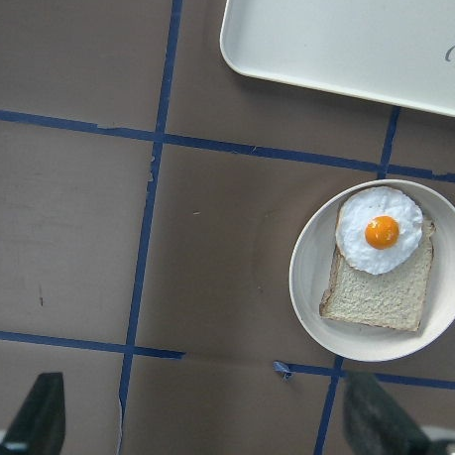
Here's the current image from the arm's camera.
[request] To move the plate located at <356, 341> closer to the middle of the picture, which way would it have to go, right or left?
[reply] Left.
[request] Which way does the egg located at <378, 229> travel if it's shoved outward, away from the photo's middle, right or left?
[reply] Right.
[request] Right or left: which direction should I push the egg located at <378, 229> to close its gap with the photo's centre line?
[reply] Left.
